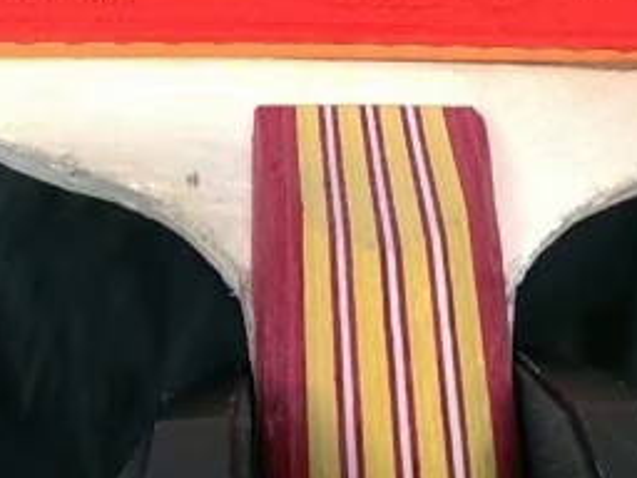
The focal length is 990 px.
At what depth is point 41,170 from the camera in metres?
0.108

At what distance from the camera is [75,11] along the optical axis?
4.43 inches

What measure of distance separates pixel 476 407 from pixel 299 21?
0.051 m

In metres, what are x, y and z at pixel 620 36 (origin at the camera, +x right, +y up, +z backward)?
(0.035, 0.023, -0.117)

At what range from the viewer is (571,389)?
3.15 inches

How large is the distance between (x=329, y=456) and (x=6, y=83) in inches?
2.26

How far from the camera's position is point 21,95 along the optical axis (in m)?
0.108

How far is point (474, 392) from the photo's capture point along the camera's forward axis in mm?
87

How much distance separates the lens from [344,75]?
111mm

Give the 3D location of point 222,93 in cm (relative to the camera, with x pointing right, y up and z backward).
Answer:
(-1.1, 1.6, -10.9)

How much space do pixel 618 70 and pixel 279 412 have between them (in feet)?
0.194

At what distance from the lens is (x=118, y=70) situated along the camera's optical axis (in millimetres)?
110

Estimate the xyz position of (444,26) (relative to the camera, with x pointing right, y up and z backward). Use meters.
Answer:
(0.015, 0.025, -0.116)

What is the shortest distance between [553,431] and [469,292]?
1.9 cm

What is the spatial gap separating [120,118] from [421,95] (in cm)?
3.3

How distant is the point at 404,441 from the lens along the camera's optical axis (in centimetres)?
8.3

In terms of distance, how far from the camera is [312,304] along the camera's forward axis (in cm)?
9.1
